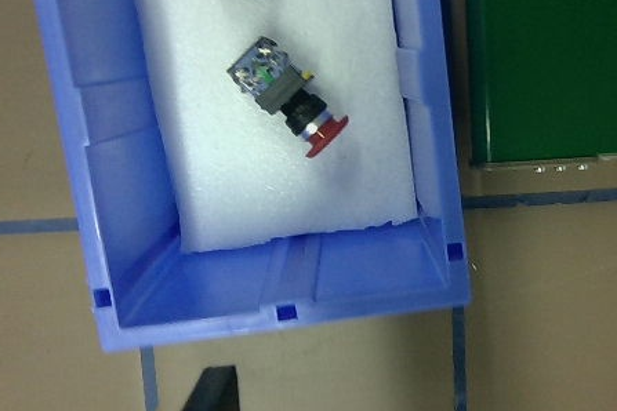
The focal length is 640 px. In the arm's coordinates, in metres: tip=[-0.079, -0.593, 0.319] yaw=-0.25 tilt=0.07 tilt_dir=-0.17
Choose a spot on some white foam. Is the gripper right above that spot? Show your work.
White foam: pixel (247, 188)
Spot straight below the gripper: (369, 188)
Offset right in the image ≈ -0.085 m
Offset up in the image ≈ 0.002 m
Image right, in the arm's axes = (cos(yaw), sin(yaw)) = (cos(-0.25), sin(-0.25)) = (0.969, -0.247)
Image up, in the arm's axes = (-sin(yaw), cos(yaw)) = (0.247, 0.969)
Move = offset right × image right + offset up × image up = -0.085 × (0.969, -0.247) + 0.002 × (0.247, 0.969) = (-0.082, 0.023) m
New position = tip + move = (-0.079, -0.593) + (-0.082, 0.023) = (-0.161, -0.570) m
Distance to move = √((-0.082)² + 0.023²) = 0.085 m
Lined up (within 0.02 m)? 0.085 ≥ 0.02, so no
